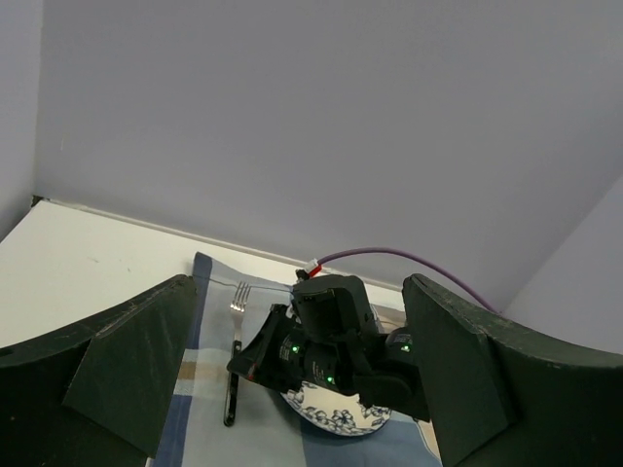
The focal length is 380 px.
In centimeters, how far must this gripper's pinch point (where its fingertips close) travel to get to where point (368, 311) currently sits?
25.7

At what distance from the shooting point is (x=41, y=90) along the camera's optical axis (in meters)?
0.613

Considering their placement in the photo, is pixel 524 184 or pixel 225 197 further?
pixel 524 184

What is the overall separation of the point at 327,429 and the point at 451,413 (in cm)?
45.9

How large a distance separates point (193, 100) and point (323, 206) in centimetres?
32.7

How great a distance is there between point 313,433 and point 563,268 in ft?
2.636

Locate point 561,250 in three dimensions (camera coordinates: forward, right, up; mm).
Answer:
(977, 640, -30)

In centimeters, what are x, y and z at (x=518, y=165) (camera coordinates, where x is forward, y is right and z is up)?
(82.7, 44.7, 16.0)

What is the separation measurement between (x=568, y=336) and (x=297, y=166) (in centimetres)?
76.1

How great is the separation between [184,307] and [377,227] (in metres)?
0.751

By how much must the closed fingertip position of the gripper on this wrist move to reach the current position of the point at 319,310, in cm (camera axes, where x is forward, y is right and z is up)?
(23.1, 1.1, -5.5)

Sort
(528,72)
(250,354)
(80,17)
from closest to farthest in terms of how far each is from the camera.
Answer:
(250,354), (80,17), (528,72)

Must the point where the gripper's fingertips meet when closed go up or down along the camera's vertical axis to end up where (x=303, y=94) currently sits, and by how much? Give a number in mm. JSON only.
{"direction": "up", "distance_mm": 274}

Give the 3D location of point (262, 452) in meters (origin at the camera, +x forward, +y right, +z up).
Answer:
(0.460, -0.063, -0.260)

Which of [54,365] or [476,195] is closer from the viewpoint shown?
[54,365]

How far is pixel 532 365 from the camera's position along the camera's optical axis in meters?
0.064

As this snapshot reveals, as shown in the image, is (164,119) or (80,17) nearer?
(80,17)

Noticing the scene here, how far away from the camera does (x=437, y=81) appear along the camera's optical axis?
69.8 centimetres

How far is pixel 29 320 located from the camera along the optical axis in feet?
1.573

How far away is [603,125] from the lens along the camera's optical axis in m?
0.803

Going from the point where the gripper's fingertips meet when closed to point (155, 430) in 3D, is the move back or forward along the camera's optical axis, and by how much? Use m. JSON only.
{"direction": "back", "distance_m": 0.035}

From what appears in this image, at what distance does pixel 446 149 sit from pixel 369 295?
35.7 centimetres

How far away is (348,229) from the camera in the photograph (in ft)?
2.808

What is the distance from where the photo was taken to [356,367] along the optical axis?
0.372 metres

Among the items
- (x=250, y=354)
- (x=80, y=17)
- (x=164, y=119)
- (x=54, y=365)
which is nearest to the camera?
(x=54, y=365)

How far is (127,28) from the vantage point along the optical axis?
0.584 metres

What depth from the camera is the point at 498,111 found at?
2.459 feet
